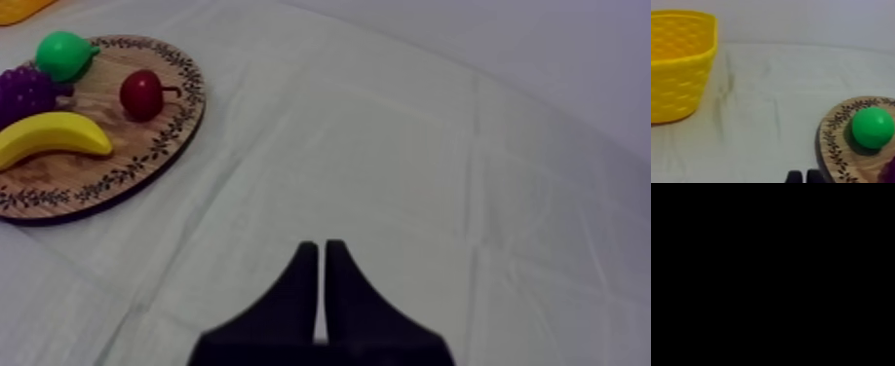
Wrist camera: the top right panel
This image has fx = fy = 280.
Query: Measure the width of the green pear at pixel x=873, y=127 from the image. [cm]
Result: 6.9
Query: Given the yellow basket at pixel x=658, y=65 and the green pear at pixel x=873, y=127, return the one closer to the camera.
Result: yellow basket
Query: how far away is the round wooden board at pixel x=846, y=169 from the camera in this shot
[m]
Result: 0.391
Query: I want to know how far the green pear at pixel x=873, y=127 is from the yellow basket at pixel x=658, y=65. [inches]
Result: 12.6
